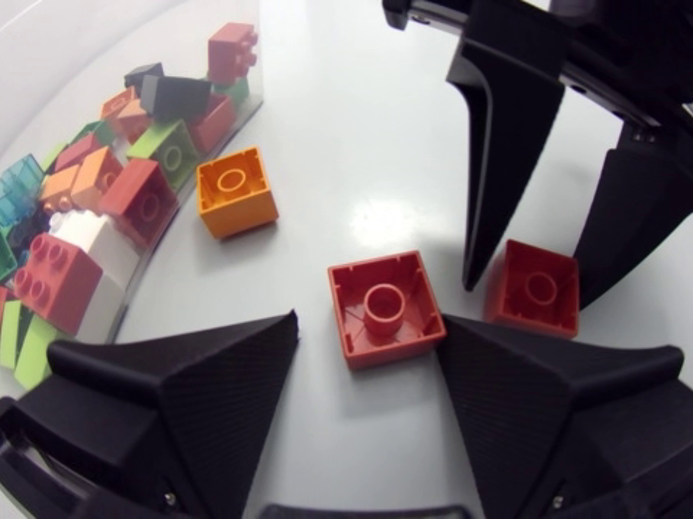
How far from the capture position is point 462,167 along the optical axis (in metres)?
0.161

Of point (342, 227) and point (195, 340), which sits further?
point (342, 227)

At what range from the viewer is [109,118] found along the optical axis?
8.9 centimetres

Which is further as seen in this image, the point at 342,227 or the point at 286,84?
the point at 286,84

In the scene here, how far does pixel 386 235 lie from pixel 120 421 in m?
0.122

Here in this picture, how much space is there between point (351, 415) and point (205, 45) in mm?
174

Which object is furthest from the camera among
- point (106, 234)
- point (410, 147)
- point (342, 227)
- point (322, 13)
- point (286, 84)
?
point (322, 13)

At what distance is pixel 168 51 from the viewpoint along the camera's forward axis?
102 mm

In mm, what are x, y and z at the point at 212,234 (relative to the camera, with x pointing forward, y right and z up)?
(137, -59, 10)

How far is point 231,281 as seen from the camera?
13.4cm

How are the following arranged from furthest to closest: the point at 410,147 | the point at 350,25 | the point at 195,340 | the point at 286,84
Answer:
the point at 350,25 → the point at 286,84 → the point at 410,147 → the point at 195,340

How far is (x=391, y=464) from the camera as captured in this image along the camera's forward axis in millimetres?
95

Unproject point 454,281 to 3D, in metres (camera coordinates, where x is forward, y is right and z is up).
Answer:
(0.128, 0.044, -0.010)

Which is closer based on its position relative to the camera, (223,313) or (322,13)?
(223,313)

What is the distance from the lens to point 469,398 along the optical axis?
0.079m

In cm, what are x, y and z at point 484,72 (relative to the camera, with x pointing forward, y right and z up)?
(7.0, 3.6, 4.9)

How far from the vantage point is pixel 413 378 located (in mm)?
110

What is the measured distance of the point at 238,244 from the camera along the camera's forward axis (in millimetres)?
144

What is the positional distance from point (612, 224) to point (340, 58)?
0.236 metres

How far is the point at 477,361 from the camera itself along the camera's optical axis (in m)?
0.076

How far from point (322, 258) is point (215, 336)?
7.1 centimetres

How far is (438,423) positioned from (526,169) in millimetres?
88

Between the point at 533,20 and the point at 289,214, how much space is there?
12.6 centimetres
